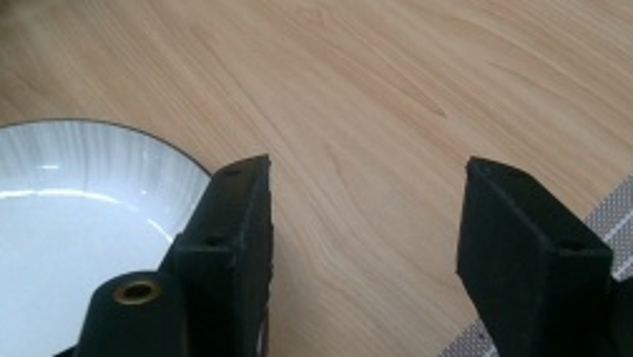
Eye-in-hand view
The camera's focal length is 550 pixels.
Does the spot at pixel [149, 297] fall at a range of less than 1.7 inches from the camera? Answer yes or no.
No.
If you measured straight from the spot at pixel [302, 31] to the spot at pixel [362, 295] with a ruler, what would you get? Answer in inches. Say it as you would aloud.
Six inches.
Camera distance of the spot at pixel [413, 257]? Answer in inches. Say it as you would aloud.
Nine inches.
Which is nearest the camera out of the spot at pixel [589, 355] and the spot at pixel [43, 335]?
The spot at pixel [589, 355].
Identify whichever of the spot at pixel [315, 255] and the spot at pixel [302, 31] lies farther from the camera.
The spot at pixel [302, 31].
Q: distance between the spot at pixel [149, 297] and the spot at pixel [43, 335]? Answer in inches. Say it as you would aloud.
Seven inches.
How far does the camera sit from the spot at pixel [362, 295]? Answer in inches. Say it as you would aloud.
Nine inches.
